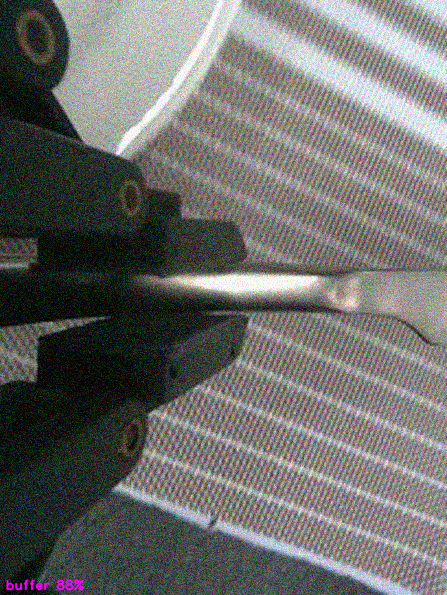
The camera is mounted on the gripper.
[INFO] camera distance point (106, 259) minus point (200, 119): -7.7cm
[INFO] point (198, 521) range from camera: 16.9cm
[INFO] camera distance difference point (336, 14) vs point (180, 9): 4.1cm
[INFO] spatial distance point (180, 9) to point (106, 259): 8.1cm
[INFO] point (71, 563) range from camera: 85.4cm
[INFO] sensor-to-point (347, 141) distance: 16.6cm
